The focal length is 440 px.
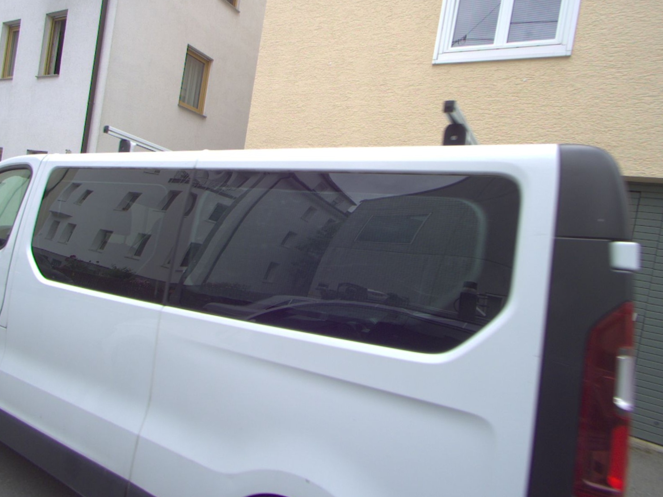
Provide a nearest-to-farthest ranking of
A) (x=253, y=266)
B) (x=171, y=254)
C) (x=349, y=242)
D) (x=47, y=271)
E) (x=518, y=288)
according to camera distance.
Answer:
(x=518, y=288) < (x=349, y=242) < (x=253, y=266) < (x=171, y=254) < (x=47, y=271)

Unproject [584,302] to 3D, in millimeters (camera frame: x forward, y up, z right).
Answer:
(1133, -129, 623)

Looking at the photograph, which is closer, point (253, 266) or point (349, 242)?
point (349, 242)

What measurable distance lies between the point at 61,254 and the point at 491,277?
2250 mm

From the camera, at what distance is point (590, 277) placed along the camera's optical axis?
44.3 inches

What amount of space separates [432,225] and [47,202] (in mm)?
2197

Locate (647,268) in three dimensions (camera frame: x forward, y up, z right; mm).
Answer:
(1186, -51, 808)

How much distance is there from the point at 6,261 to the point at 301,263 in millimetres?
1974

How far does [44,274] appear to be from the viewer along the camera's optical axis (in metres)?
2.27

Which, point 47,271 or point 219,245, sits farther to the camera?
point 47,271

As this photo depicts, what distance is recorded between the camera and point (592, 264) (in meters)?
1.13

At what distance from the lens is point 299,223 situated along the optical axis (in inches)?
62.5

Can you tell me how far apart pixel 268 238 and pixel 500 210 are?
0.82 m

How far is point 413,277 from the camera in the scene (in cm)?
137

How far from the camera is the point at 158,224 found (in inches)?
73.5

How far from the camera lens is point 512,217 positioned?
128 centimetres

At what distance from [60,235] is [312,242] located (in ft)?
5.46

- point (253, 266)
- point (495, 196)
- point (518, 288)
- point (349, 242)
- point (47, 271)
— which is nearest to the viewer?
point (518, 288)

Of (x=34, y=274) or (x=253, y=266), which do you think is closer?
(x=253, y=266)

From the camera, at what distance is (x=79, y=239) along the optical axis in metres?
2.33

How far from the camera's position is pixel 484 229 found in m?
1.31

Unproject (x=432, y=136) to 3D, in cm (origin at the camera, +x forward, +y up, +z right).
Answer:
(129, 31, 29)

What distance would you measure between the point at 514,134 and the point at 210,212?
1.19 metres
